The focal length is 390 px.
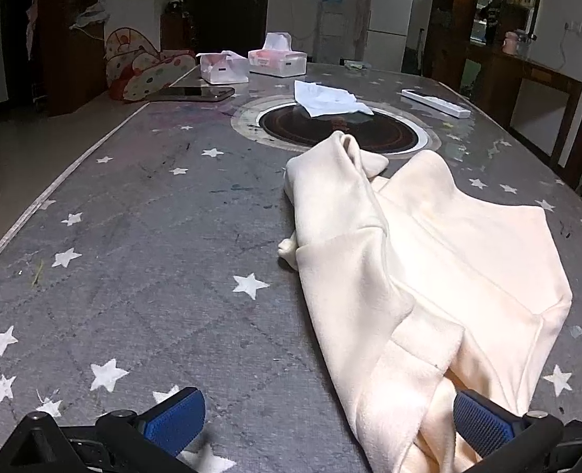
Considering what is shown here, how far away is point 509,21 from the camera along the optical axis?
8.890ft

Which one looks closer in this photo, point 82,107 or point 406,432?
point 406,432

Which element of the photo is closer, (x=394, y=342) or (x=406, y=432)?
(x=406, y=432)

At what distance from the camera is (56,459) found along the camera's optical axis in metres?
0.062

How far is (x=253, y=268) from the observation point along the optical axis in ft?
0.887

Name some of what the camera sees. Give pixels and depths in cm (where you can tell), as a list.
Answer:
- phone (192, 95): 67.8 cm
- round inset hotplate (338, 123)
- cream garment (421, 264): 26.4 cm
- white remote (435, 103): 70.9 cm
- white cloth (327, 100): 65.5 cm
- grey star-patterned table (145, 254): 28.2 cm

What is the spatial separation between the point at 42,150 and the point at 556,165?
11.908 ft

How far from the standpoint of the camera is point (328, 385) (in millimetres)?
192

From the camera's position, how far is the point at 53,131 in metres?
2.730

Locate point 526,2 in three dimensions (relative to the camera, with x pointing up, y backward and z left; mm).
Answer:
(2148, -2440, -1917)

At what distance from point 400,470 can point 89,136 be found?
9.700 feet

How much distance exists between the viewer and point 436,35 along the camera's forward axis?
13.043 feet

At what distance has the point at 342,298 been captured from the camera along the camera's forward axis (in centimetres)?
19.0

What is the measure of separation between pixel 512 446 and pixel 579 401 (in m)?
0.178

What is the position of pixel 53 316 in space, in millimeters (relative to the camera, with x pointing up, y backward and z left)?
(-47, -225, 163)

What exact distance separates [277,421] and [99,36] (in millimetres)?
4345

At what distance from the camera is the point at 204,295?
0.246 meters

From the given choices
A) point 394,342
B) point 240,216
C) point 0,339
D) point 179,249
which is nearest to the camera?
point 394,342
